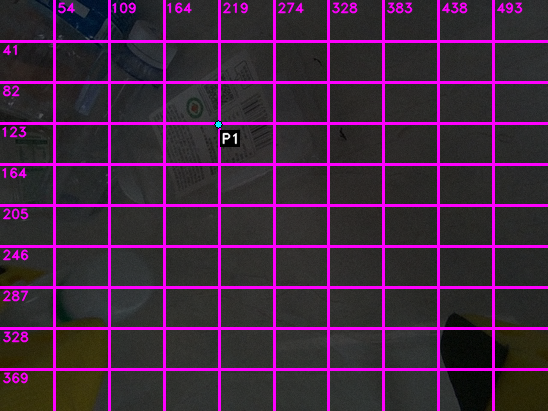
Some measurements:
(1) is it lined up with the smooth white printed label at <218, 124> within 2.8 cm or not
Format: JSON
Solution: {"estimate": false}
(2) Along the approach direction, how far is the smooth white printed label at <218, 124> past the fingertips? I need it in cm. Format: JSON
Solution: {"estimate_cm": 13.2}
